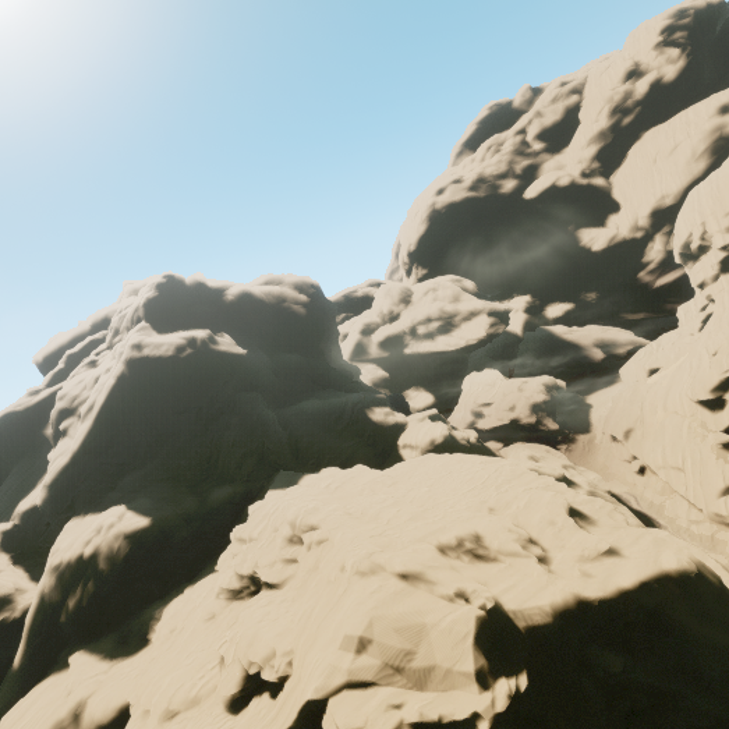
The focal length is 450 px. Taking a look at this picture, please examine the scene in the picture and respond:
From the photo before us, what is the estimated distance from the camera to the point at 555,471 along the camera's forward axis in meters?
43.8

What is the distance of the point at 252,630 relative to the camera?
23.2 meters

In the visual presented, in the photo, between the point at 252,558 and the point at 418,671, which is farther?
the point at 252,558

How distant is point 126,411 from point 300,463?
19.5m

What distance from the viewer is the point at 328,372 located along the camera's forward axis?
67857 millimetres

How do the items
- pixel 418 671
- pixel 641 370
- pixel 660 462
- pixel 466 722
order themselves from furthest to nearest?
pixel 641 370, pixel 660 462, pixel 418 671, pixel 466 722

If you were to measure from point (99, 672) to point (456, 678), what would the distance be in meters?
24.0

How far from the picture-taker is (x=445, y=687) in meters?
18.1

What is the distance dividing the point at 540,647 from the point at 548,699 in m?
2.37

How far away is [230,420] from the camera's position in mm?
48112

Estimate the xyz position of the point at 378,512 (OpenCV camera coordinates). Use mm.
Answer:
(801, 9881, 30332)

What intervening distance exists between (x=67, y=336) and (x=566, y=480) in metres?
72.4

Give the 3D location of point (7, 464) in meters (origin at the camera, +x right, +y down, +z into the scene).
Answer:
(-44.44, 12.51, 53.09)

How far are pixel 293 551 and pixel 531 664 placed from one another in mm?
14547

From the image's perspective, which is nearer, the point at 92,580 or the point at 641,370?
the point at 92,580

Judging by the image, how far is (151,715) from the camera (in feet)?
73.1

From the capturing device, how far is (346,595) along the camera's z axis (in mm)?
21975

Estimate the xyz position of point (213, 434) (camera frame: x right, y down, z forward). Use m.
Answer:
(-16.47, 7.57, 47.65)

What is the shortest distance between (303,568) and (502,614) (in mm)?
11746

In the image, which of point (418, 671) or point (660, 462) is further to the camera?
point (660, 462)

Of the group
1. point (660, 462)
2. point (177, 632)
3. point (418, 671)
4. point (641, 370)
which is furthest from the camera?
point (641, 370)

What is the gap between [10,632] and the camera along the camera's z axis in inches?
1354

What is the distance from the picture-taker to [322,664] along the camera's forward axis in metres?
18.7
